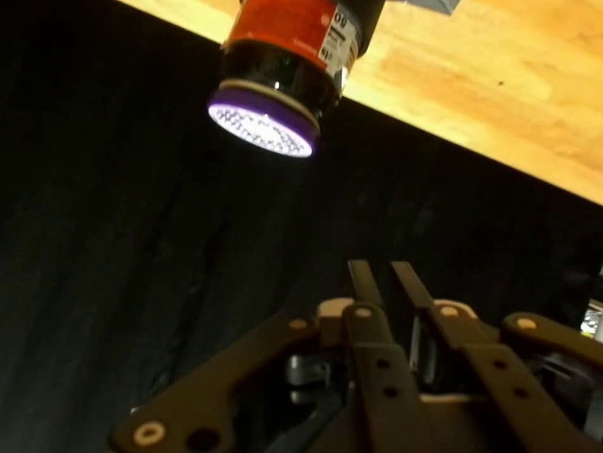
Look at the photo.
**In terms of distance to the camera, which is greater: the spot at column 2, row 315 or the spot at column 544, row 28?**
the spot at column 2, row 315

**From the camera, how far is the spot at column 164, row 357?**
0.810 m

**Guess how far the spot at column 250, row 402 is from the lens.**
0.101 m

